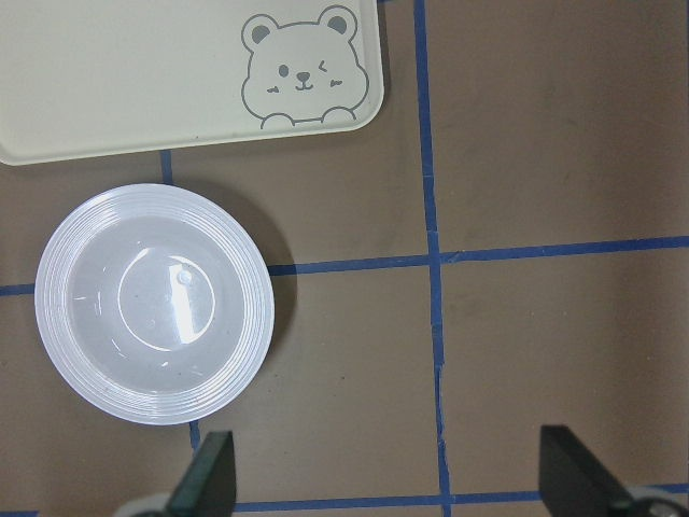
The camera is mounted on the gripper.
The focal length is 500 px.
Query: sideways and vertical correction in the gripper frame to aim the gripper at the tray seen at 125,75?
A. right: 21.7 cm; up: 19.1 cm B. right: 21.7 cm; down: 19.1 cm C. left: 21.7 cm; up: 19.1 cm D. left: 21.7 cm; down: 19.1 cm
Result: C
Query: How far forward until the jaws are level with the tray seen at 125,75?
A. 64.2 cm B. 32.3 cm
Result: B
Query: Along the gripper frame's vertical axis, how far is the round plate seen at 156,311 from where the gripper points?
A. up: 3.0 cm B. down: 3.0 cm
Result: B
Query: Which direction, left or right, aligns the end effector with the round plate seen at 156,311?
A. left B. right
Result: A
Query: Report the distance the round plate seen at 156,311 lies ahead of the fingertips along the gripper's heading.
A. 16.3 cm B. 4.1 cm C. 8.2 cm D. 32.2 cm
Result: D
